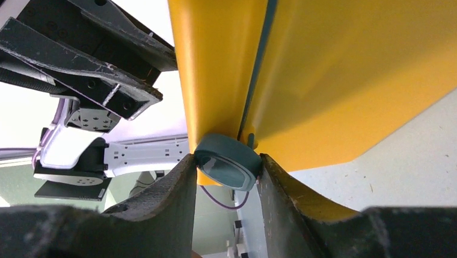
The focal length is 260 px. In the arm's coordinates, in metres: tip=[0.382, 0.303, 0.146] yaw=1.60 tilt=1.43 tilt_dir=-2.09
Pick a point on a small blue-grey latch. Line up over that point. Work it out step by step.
Small blue-grey latch: at (228, 165)
Going straight down, the gripper lands at: (425, 142)
Offset right in the picture ≈ 0.016 m (measured in the arm's xy plane; from this camera angle, the point appears left of the landing spot)
Offset up in the picture ≈ 0.004 m
Picture right, in the arm's axes = (cos(yaw), sin(yaw)) = (cos(1.60), sin(1.60)) = (-0.029, 1.000)
Picture up, in the arm's axes = (-sin(yaw), cos(yaw)) = (-1.000, -0.029)
Move = offset right × picture right + offset up × picture up = 0.016 × (-0.029, 1.000) + 0.004 × (-1.000, -0.029) = (-0.004, 0.016) m
New position = tip + move = (0.382, 0.303) + (-0.004, 0.016) = (0.378, 0.319) m
Length of the move = √((-0.004)² + 0.016²) = 0.016 m
Lined up to begin with (within 0.02 m)? 0.016 < 0.02, so yes
